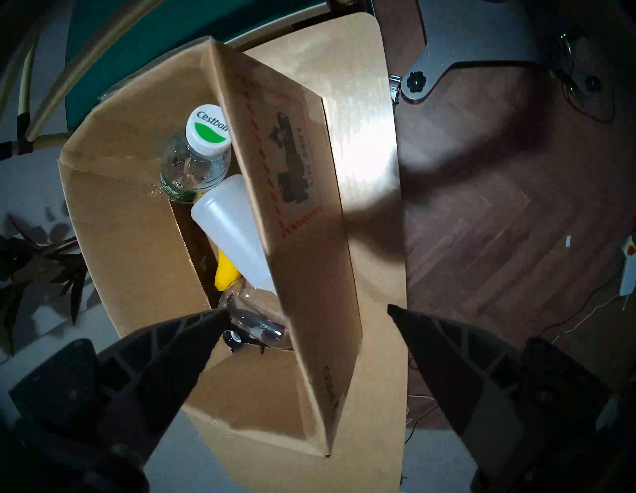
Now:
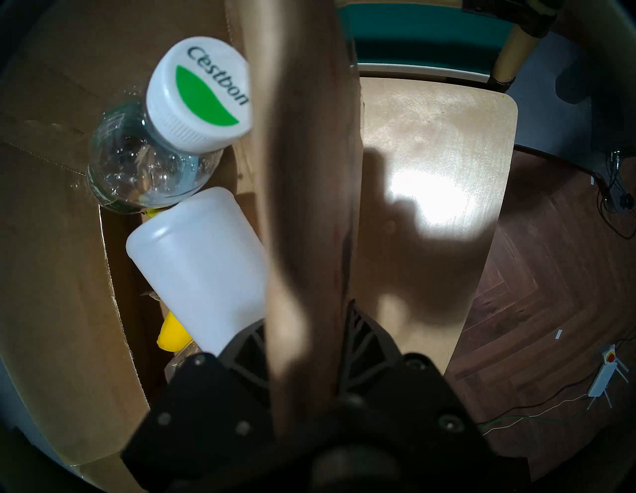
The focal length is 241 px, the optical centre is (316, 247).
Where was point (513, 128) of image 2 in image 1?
[379, 44]
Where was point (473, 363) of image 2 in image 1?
[488, 296]
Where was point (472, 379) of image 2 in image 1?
[491, 311]
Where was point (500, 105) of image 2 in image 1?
[356, 27]
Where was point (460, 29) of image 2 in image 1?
out of view
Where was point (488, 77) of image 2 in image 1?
[328, 4]
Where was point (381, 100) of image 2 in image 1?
hidden
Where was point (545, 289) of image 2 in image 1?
[537, 200]
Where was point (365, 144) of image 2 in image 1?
hidden
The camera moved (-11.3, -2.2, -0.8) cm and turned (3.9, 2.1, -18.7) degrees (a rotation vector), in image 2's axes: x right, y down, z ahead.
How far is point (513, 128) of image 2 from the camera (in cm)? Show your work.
Same point in image 1: (379, 44)
Lens distortion: too large to triangulate
Estimated depth ≈ 23.7 cm
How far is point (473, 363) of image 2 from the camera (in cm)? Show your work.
Same point in image 1: (488, 296)
Lens distortion: too large to triangulate
Estimated depth ≈ 101.2 cm
